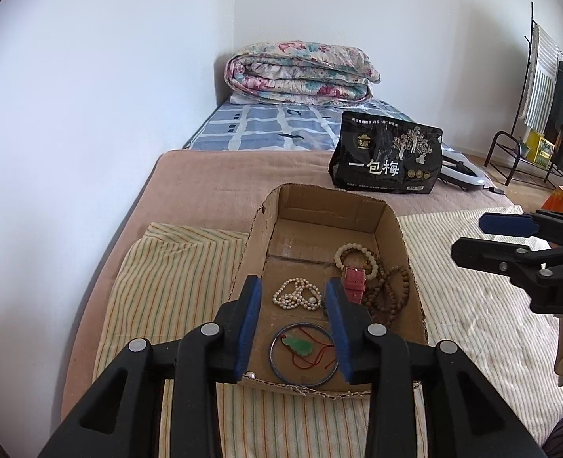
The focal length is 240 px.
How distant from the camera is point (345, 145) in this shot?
1.360ft

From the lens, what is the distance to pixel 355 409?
0.18 metres

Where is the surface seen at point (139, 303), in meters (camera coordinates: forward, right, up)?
(0.247, -0.171, -0.090)

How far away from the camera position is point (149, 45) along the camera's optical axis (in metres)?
0.35

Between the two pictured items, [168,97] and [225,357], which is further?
[168,97]

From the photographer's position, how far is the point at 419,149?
425mm

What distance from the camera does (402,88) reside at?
1390 mm

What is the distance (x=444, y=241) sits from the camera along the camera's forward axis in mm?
353

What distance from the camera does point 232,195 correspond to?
429 mm

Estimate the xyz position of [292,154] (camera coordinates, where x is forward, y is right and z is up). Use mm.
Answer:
(561, 26, 176)

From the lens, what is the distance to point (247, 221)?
0.38 metres

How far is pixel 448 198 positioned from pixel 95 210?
696 mm

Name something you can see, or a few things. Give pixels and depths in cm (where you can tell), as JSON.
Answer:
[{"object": "folded floral quilt", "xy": [300, 72], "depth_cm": 95.9}, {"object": "red-strap watch", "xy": [354, 284], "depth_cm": 22.3}, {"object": "pearl string", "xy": [296, 293]}, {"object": "black snack bag", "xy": [386, 157], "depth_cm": 42.8}, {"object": "open cardboard box", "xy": [396, 246], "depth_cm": 27.7}, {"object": "black rack", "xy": [516, 162]}]

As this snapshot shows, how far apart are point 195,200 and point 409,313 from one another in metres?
0.37

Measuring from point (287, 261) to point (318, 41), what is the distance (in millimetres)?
1534

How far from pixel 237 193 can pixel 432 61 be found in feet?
6.02

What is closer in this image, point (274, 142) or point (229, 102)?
point (274, 142)

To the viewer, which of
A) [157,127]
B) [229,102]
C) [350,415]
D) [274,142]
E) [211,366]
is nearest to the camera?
[211,366]
